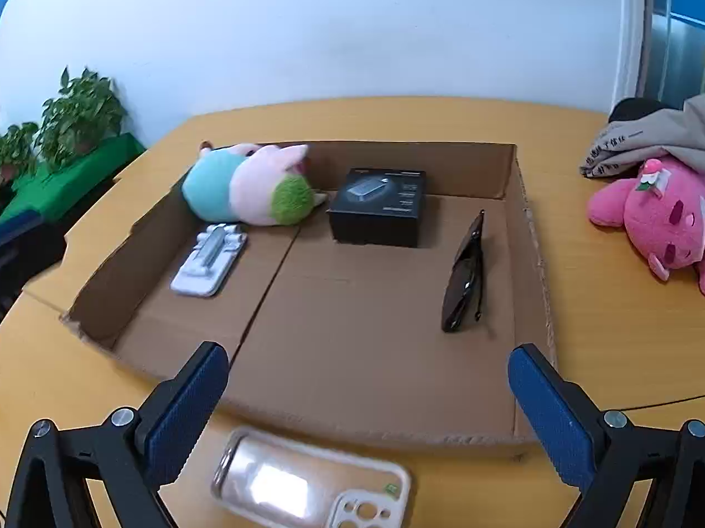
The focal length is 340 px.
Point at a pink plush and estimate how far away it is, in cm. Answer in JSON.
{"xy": [648, 205], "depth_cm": 29.3}
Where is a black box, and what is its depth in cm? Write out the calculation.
Pixel: (377, 207)
Edges: (331, 203), (422, 209)
Apparent size = √((422 − 331)² + (209 − 203)²) = 91 px
True size ≈ 10.2 cm
Depth = focal length × true size ÷ apparent size = 340 × 10.2 ÷ 91 = 38.1 cm
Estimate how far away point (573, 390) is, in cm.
7.5
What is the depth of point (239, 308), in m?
0.34
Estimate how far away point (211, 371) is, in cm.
9.3
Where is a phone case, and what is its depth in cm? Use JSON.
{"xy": [334, 499], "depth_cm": 19.7}
